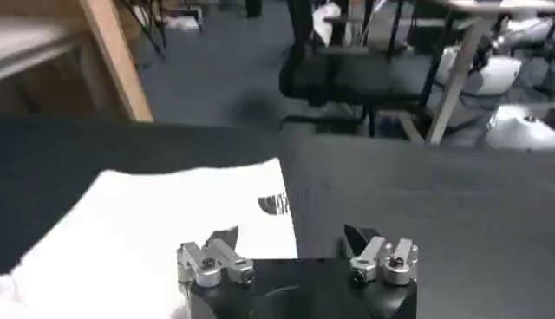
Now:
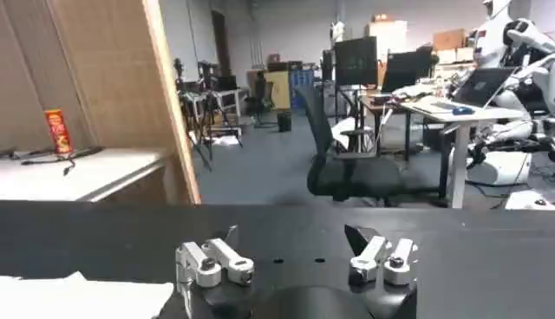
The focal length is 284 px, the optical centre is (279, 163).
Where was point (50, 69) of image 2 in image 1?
out of view
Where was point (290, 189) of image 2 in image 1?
[256, 88]
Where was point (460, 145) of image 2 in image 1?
[469, 46]
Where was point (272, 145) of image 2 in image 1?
[239, 32]
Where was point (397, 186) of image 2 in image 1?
[385, 94]
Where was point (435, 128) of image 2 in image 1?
[426, 25]
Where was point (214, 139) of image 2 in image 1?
[168, 21]
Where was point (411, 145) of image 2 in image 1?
[396, 43]
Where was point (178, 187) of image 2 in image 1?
[106, 81]
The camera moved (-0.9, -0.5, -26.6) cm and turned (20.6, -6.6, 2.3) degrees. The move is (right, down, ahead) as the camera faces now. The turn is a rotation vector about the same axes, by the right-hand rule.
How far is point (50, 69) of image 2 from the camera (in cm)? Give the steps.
Same point in image 1: out of view, so can't triangulate
Depth ≈ 155.8 cm
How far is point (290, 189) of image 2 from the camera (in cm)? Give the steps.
Same point in image 1: (256, 88)
Lens distortion: small
Corrected for the turn = (256, 88) rotated by (-20.6, 6.6, -2.3) degrees = (288, 192)
Parallax in y = 192 - 189 = 3 px, too small to triangulate
Depth ≈ 285.8 cm
